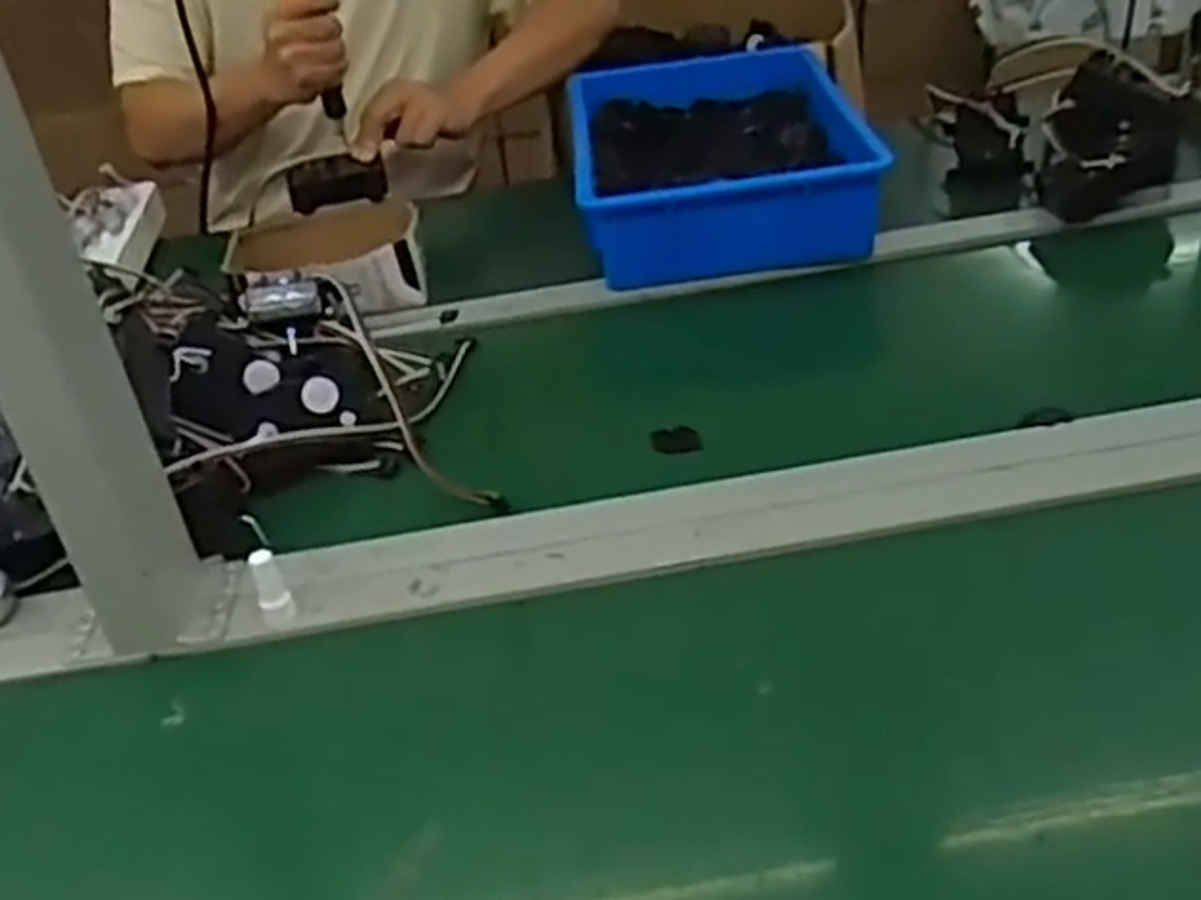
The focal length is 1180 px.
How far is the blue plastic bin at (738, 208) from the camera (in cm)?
121.6
